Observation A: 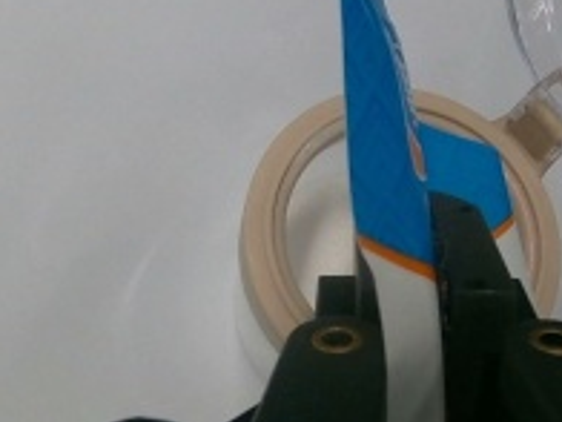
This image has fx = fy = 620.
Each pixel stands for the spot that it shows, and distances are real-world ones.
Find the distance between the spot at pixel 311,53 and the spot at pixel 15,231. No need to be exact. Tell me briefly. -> Straight line: 14 centimeters.
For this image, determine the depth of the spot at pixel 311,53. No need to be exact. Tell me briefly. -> 27 centimeters, roughly.
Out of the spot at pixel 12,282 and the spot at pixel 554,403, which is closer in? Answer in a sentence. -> The nearer one is the spot at pixel 554,403.
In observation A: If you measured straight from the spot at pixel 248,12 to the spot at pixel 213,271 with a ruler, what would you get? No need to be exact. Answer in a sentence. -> I get 11 centimeters.
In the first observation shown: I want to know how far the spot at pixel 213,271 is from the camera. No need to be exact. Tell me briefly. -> Roughly 24 centimeters from the viewpoint.
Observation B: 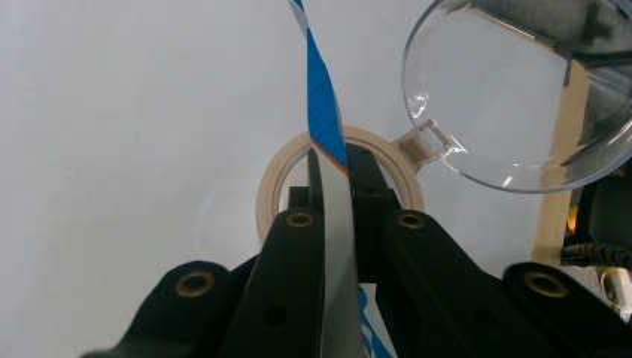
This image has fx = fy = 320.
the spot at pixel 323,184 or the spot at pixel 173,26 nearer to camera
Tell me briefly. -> Closer: the spot at pixel 323,184
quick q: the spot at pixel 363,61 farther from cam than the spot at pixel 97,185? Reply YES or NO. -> YES
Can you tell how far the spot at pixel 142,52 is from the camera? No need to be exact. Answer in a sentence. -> I'd say 24 centimeters.
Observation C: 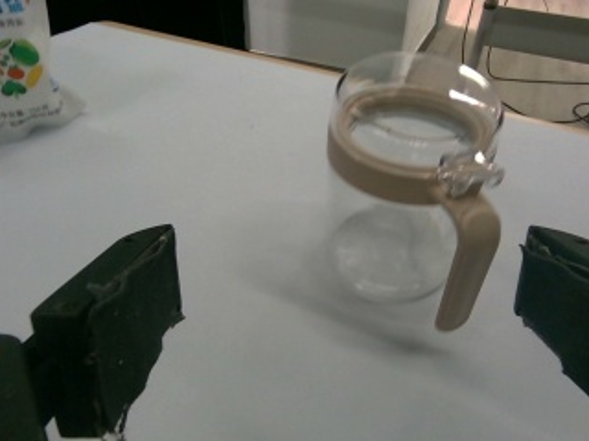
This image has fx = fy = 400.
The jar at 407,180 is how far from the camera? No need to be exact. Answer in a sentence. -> Its depth is about 17 centimeters.
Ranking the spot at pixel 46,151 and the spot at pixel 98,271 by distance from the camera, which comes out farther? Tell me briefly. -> Farther: the spot at pixel 46,151
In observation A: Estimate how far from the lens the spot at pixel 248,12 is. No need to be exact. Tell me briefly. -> About 28 centimeters from the camera.
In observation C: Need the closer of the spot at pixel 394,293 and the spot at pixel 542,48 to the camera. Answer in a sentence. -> The spot at pixel 394,293 is nearer the lens.
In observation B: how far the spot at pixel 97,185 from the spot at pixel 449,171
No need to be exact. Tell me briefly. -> Estimated: 26 centimeters.
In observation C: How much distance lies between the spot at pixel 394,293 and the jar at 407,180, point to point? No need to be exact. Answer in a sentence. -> They're about 9 centimeters apart.
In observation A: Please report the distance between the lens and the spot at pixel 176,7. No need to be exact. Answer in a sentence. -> That's 27 centimeters.
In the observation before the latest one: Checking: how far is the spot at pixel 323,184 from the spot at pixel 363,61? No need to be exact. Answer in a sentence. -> The distance is about 21 centimeters.
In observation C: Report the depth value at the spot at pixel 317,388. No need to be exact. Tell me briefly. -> Approximately 20 centimeters.
